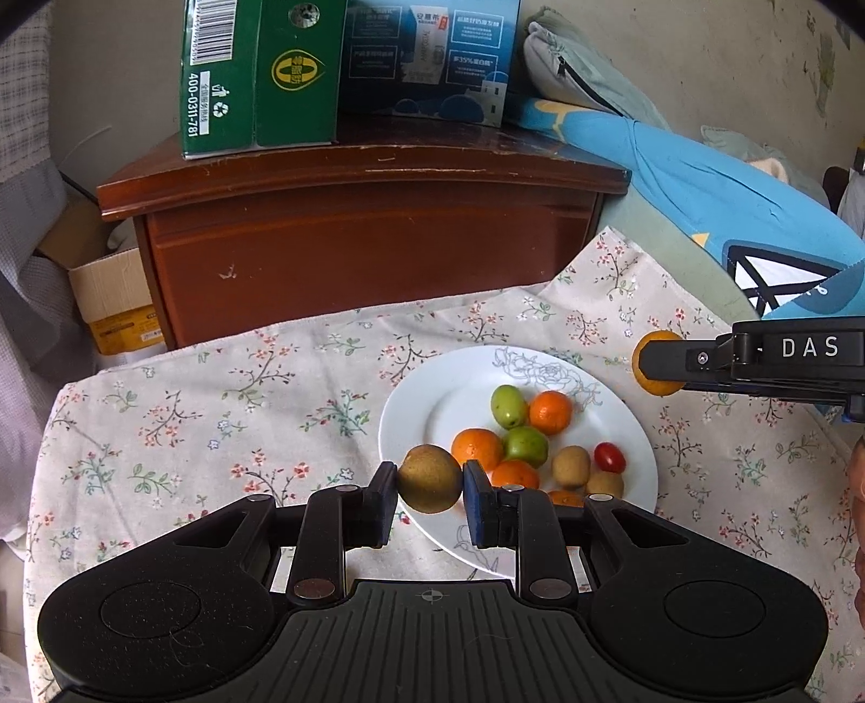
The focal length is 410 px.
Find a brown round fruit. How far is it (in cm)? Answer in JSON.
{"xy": [572, 462], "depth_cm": 24.5}
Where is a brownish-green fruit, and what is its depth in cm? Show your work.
Position in the image: (431, 474)
Endpoints: (430, 444), (430, 513)
Span in the image = 513 - 444 = 69 px
Physical span: about 2.5 cm
Distance from the camera = focal length * physical span / span in the image = 410 * 2.5 / 69 = 14.9 cm
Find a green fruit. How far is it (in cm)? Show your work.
Position in the image: (508, 406)
Endpoints: (492, 412), (525, 400)
Span in the image = sqrt((525 - 492)^2 + (412 - 400)^2) = 35 px
Physical span: about 2.5 cm
Distance from the camera = focal length * physical span / span in the image = 410 * 2.5 / 35 = 29.3 cm
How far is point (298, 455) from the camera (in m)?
0.256
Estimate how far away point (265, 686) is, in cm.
3.8
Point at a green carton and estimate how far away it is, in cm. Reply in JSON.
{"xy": [259, 77], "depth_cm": 19.4}
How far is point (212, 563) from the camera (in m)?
0.061
